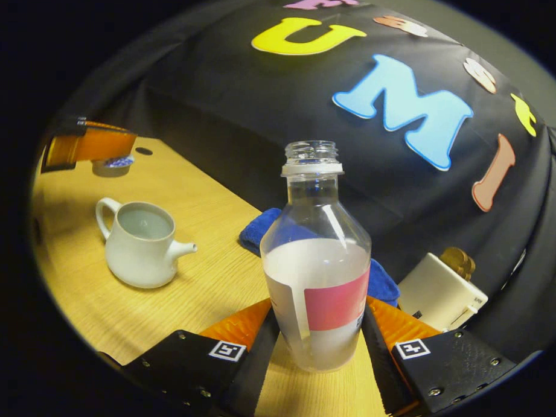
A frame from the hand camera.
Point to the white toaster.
(440,292)
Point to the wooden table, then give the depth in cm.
(202,283), 20.4 cm
